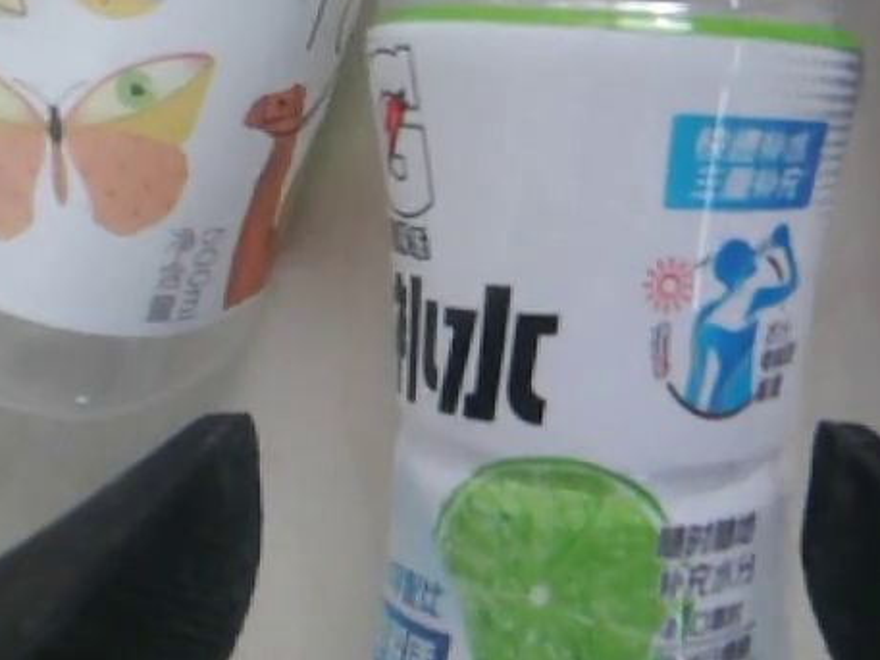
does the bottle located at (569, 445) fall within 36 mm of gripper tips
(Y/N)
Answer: Y
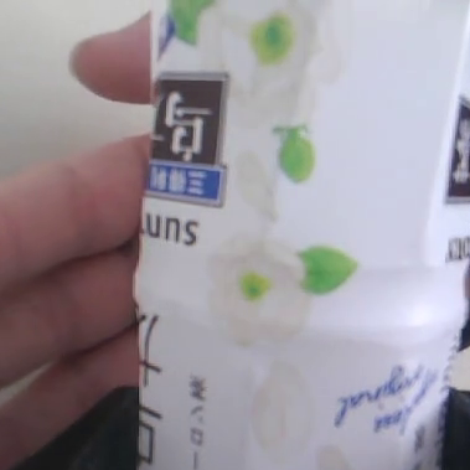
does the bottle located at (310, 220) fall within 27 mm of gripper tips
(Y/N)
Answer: N
